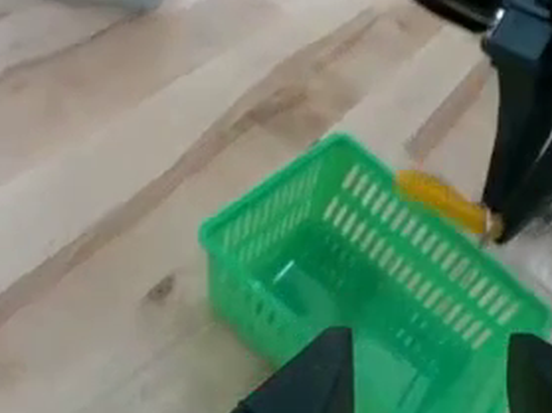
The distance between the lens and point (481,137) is 478 millimeters.
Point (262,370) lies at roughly 310 millimeters from the camera.
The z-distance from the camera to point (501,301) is 323 millimeters.
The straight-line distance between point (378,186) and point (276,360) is 107 millimeters.
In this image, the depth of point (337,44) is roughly 494 millimeters.
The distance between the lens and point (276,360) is 304 millimeters.
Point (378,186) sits 342 millimeters from the camera.
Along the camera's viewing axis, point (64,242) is 325 millimeters out.
